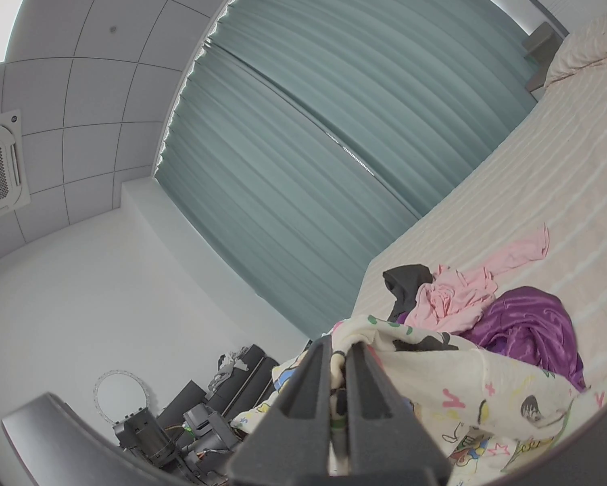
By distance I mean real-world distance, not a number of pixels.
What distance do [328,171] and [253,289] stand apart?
1.504 m

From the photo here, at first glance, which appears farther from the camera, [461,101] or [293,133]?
[293,133]

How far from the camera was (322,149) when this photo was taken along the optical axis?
4.631 feet

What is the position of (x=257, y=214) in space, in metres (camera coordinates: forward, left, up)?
(1.885, 0.424, 0.257)

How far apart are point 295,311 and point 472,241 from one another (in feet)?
6.300

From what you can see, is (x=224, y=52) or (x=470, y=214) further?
(x=224, y=52)

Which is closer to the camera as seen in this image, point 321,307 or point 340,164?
point 340,164

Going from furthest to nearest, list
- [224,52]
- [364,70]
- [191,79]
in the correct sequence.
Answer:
[191,79] → [224,52] → [364,70]

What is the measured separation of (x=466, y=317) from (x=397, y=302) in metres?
0.244

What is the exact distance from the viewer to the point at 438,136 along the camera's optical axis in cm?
104.9

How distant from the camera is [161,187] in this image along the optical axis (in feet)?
7.788

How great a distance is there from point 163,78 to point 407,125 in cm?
225.1

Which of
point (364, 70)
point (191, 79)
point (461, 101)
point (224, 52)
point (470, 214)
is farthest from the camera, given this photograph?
point (191, 79)

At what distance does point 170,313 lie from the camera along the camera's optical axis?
195.4 centimetres

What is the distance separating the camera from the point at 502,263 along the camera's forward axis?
0.333m

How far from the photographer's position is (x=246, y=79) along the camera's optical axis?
1.422 metres

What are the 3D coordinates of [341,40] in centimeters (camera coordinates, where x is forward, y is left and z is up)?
(103.4, -21.6, 137.8)

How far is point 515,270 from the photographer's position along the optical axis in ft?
0.960

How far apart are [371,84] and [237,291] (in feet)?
7.191

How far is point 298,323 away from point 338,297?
2.159 feet

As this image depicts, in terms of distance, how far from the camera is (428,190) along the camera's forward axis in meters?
1.205

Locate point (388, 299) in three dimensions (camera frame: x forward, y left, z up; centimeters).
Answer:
(73.2, -31.5, -21.5)

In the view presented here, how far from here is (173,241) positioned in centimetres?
207.1
